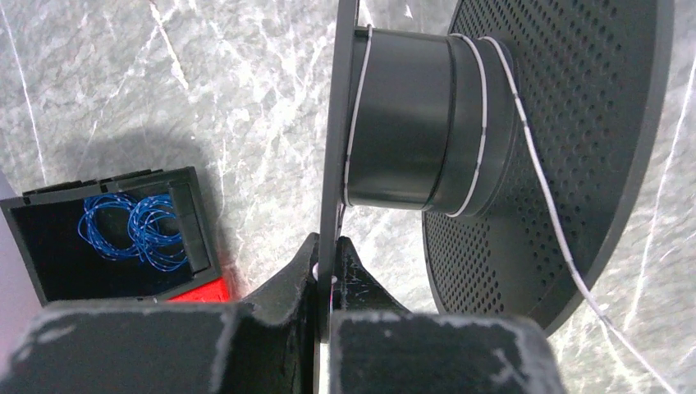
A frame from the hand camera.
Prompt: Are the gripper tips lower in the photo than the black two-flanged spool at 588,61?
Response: yes

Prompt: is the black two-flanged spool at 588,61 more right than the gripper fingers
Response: yes

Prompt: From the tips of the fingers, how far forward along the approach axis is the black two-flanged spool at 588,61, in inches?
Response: 0.4 inches

